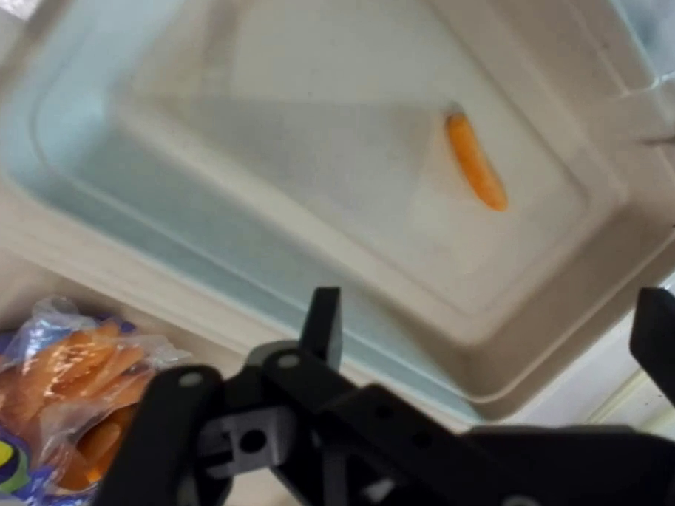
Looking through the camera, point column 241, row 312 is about 17.7 cm away.
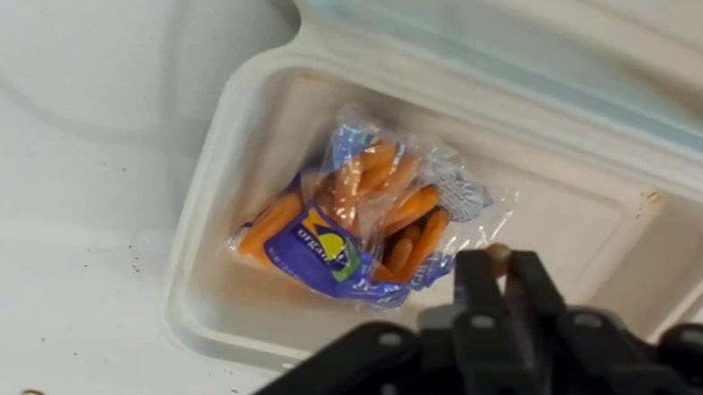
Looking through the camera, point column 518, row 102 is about 23.9 cm away.
